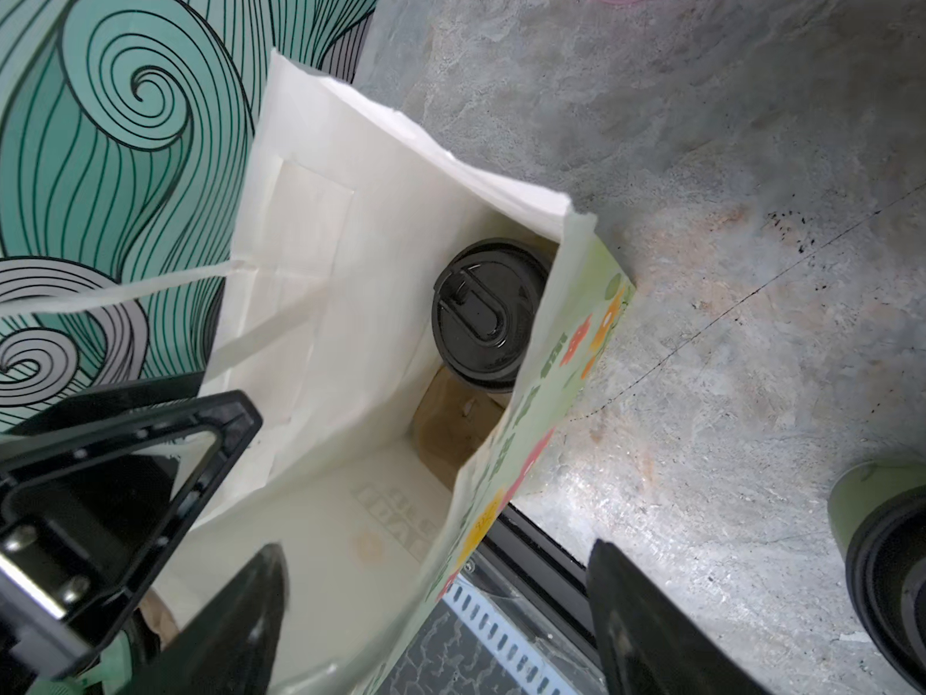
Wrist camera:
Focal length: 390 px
Which direction, left or right, aligns the end effector with the black lid at pixel 892,573?
right
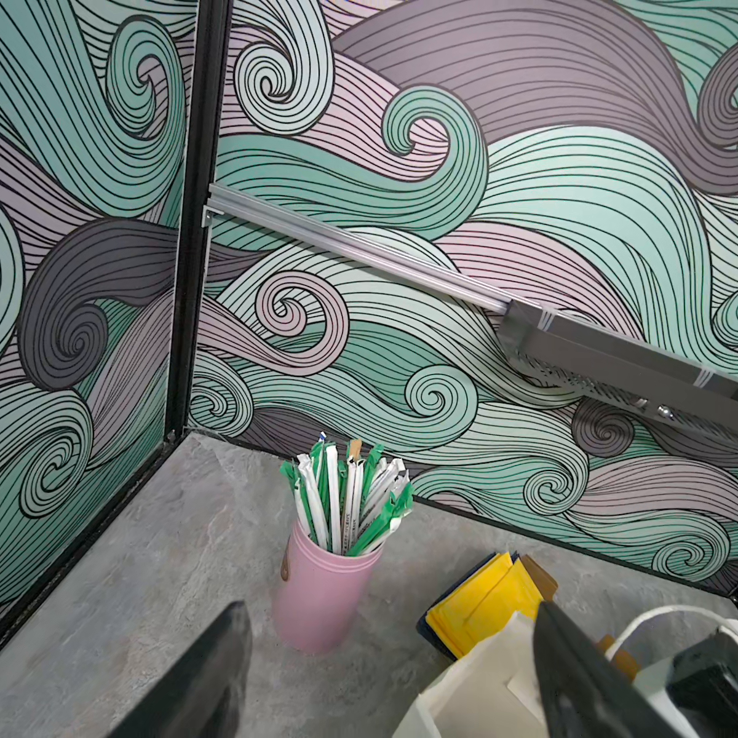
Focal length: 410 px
Which direction, left or right, aligns the end effector with the pink cup?
left
